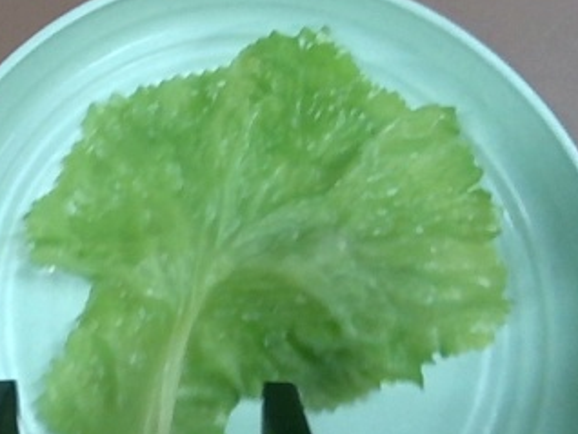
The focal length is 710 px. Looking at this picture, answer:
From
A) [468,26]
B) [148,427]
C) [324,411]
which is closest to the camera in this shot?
[148,427]

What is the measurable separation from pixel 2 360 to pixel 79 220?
4.3cm

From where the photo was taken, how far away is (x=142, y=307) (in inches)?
7.40

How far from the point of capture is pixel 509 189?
22.1 cm

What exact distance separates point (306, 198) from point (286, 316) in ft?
0.107

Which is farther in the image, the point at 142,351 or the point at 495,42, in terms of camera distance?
the point at 495,42

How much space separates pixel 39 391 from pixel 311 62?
12.2cm

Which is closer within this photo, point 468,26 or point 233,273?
point 233,273

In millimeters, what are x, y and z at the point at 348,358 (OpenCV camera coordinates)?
(15, 37, 190)

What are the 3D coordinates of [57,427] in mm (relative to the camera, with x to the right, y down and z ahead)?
(-61, 56, 182)

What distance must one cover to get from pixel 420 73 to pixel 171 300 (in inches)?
4.02

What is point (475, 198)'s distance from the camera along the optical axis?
0.205 meters

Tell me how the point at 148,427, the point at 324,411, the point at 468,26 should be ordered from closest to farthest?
the point at 148,427
the point at 324,411
the point at 468,26

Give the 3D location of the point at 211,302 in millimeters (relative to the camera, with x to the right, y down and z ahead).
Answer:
(-21, 23, 190)

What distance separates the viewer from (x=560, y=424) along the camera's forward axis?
0.672 feet

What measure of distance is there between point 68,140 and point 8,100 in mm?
21

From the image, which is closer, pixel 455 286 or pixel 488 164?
pixel 455 286

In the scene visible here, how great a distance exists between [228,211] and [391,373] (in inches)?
2.36

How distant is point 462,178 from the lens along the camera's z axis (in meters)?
0.205

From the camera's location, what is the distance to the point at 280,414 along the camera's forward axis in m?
0.146

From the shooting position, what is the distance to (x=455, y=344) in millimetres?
190

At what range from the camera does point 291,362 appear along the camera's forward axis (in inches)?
7.66

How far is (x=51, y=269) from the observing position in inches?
7.58
